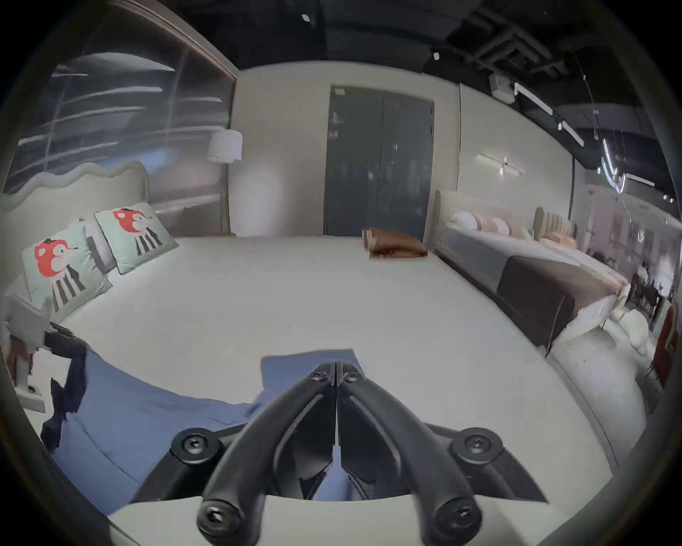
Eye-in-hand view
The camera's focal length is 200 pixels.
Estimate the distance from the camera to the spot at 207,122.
approximately 1.59 meters
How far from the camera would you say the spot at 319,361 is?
approximately 0.32 meters
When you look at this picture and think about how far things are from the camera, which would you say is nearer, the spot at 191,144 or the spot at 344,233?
the spot at 191,144
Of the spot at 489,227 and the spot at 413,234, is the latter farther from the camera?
yes
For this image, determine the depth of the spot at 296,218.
approximately 2.63 meters
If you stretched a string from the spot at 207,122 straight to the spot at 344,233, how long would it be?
approximately 2.35 meters
